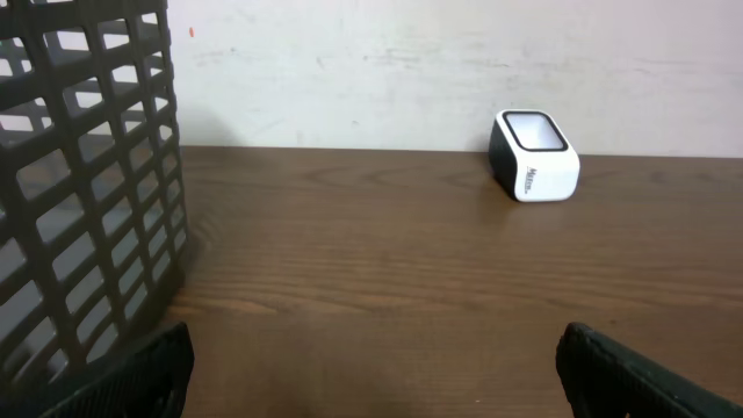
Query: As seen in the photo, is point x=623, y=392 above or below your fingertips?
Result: below
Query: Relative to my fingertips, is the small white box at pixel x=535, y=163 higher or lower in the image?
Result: higher
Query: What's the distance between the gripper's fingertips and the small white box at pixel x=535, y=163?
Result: roughly 426 mm
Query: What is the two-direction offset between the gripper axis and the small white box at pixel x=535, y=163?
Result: right: 198 mm, then down: 79 mm
